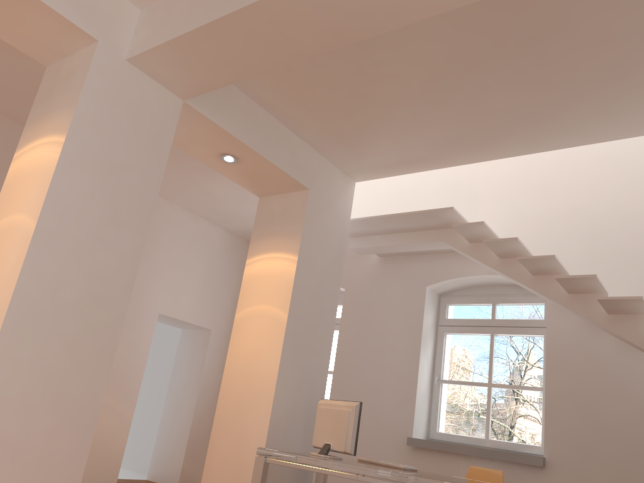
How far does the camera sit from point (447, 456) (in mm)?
5470

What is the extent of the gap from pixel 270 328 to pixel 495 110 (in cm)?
255

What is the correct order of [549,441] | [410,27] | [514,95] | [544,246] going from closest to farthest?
[410,27], [514,95], [549,441], [544,246]

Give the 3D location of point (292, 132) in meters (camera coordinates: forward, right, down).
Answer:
(4.99, -0.27, -0.98)

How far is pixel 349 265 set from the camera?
23.0ft

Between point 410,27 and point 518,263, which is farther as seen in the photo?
point 518,263

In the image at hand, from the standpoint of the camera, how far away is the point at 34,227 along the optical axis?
308 centimetres

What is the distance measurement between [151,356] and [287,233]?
15.1 feet

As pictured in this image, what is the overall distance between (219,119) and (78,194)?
4.41 feet

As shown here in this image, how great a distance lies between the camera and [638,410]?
184 inches

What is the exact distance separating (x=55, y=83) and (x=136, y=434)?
606 centimetres

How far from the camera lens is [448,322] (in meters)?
6.32

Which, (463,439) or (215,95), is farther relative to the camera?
(463,439)

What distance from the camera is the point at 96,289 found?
3.35 metres

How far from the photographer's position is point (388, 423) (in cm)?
596

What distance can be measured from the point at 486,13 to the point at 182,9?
1838mm

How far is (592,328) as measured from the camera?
512 centimetres

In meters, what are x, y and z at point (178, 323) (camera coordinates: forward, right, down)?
(7.45, -1.92, 1.10)

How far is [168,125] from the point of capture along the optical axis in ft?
12.7

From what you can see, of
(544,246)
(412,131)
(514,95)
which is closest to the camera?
(514,95)

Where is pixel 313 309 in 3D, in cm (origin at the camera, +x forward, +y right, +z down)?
(505, -8, 62)

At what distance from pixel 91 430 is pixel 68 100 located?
1.99 meters

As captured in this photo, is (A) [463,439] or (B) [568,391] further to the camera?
(A) [463,439]
